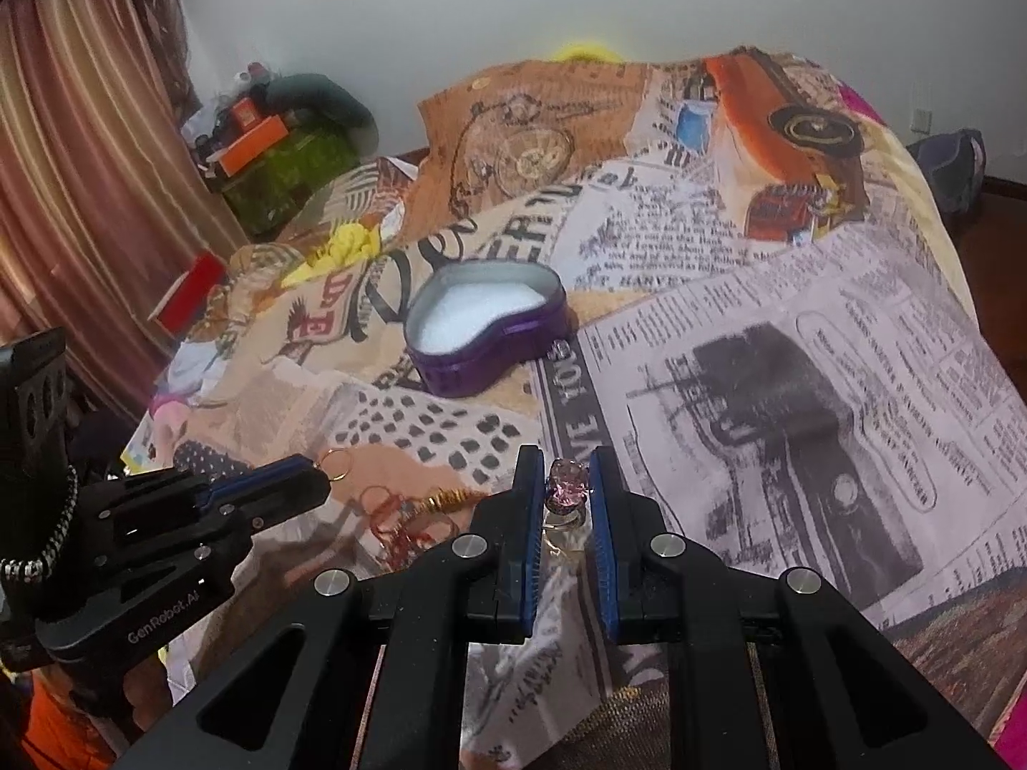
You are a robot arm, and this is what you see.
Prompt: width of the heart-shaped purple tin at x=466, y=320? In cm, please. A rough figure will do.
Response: Approximately 10 cm

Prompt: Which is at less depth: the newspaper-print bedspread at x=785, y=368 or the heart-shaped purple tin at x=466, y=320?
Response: The newspaper-print bedspread

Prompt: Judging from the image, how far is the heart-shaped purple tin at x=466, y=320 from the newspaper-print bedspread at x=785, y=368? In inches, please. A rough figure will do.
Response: Approximately 8 in

